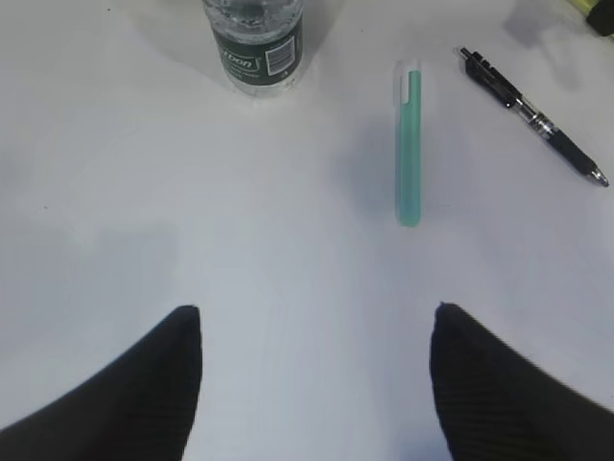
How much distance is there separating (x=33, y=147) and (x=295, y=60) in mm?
204

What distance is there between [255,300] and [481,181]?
18.7 cm

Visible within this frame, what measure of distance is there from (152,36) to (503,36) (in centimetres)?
27.5

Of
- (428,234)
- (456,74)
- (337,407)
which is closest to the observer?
(337,407)

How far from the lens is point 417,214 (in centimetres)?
34.2

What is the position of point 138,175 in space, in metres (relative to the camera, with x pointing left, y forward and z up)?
(0.125, 0.350, 0.030)

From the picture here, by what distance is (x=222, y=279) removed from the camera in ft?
1.103

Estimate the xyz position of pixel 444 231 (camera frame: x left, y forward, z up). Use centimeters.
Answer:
(-10.0, 34.5, -1.2)

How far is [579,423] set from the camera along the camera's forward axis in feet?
0.229

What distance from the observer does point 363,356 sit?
0.327 meters

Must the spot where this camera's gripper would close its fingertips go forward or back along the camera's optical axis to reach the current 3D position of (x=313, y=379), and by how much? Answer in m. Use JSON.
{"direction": "forward", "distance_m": 0.204}

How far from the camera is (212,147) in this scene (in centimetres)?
35.4

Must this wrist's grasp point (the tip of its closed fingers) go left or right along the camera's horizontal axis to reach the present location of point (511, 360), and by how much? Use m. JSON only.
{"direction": "right", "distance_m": 0.036}

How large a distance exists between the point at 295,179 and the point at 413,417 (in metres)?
0.184

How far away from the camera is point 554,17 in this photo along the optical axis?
14.88 inches

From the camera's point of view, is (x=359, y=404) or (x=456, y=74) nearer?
(x=359, y=404)

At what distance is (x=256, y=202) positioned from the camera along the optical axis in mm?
347

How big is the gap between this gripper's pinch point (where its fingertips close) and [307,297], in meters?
0.216

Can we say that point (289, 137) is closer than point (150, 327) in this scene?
No

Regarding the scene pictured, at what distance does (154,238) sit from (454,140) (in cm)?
23.3

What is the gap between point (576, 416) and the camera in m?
0.072

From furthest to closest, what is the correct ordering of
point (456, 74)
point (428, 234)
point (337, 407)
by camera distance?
point (456, 74)
point (428, 234)
point (337, 407)

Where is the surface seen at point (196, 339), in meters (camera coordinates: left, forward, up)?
(0.027, 0.114, -0.030)

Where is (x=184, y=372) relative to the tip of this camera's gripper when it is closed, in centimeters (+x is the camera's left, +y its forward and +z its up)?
(2.9, -1.6, -0.3)

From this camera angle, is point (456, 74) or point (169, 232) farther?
point (456, 74)

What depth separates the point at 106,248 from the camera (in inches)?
13.35

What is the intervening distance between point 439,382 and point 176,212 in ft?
0.881
